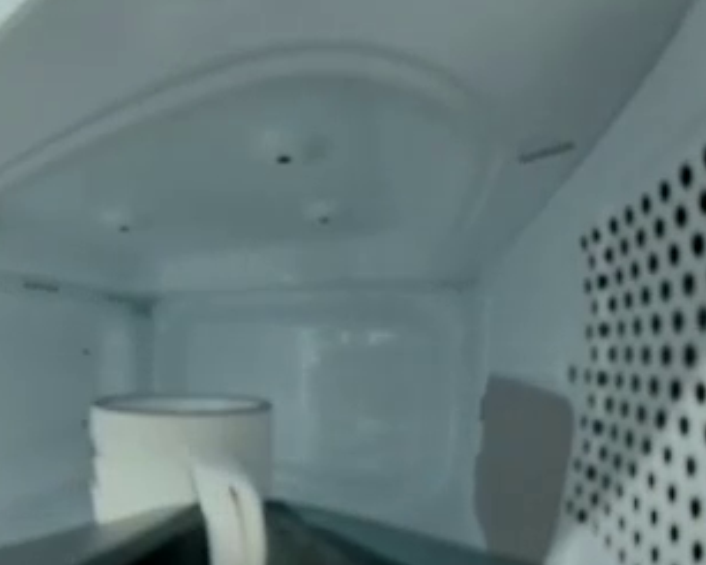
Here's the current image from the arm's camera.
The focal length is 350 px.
For this image, determine the depth of pixel 427,333. Use millimeters. Just the number.
257

Give the depth of the white cup @ 176,441 relative to the camera. Use millimeters. Just the number.
95

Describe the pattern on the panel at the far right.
rows of small dark round holes

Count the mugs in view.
one

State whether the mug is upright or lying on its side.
upright

